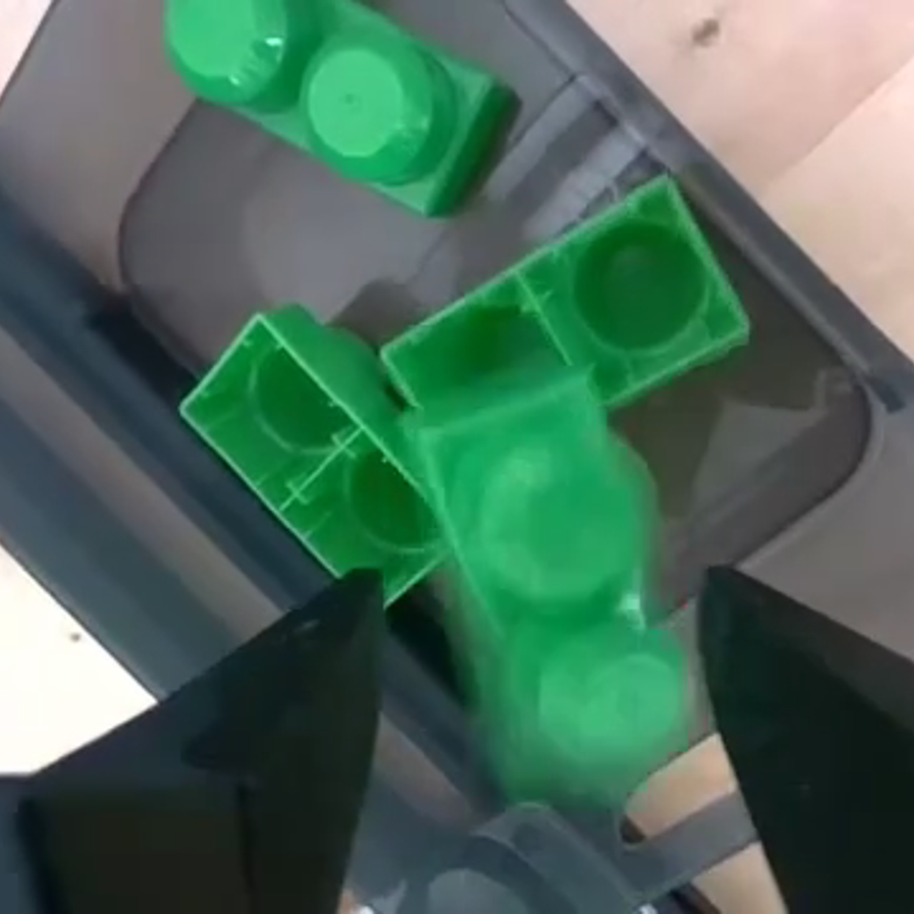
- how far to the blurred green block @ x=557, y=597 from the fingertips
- Roughly 4.4 cm
